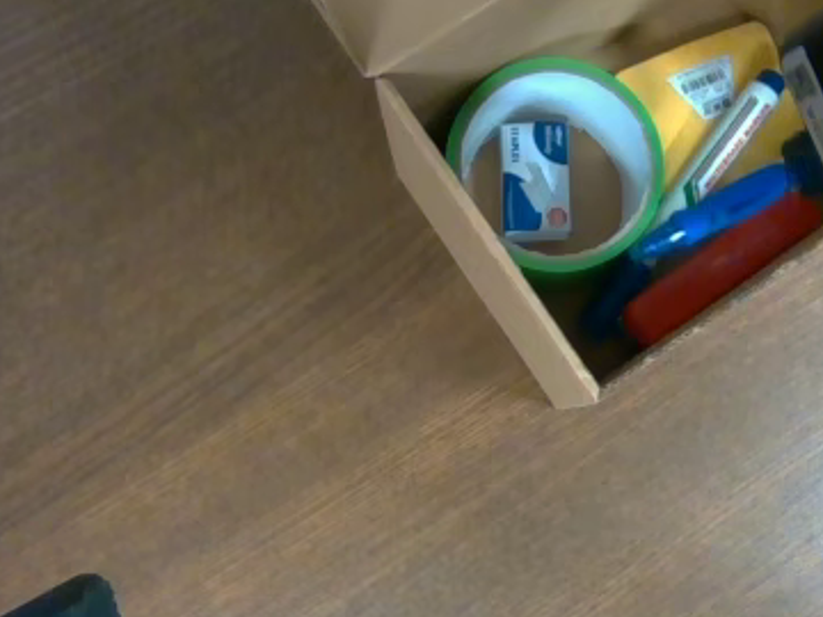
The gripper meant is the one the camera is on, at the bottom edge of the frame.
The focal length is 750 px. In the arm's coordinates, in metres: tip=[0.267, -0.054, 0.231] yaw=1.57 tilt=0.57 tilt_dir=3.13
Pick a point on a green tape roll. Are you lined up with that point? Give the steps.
Green tape roll: at (549, 85)
Spot straight below the gripper: (482, 483)
Error right in the image ≈ 0.026 m
Error up in the image ≈ 0.169 m
Image right, in the arm's axes = (cos(yaw), sin(yaw)) = (cos(1.57), sin(1.57)) = (0.001, 1.000)
Image up, in the arm's axes = (-sin(yaw), cos(yaw)) = (-1.000, 0.001)
Move = error right × image right + error up × image up = 0.026 × (0.001, 1.000) + 0.169 × (-1.000, 0.001) = (-0.169, 0.026) m
Target = tip + move = (0.267, -0.054) + (-0.169, 0.026) = (0.098, -0.028) m
Distance to move = √((-0.169)² + 0.026²) = 0.171 m
Lined up (within 0.02 m)? 0.171 ≥ 0.02, so no
